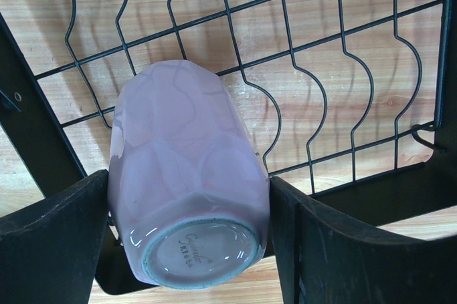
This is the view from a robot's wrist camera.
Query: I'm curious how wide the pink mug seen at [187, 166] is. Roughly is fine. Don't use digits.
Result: Sixty-six millimetres
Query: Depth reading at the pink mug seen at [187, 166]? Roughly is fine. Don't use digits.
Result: One hundred eight millimetres
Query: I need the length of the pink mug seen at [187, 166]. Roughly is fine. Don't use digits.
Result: One hundred fourteen millimetres
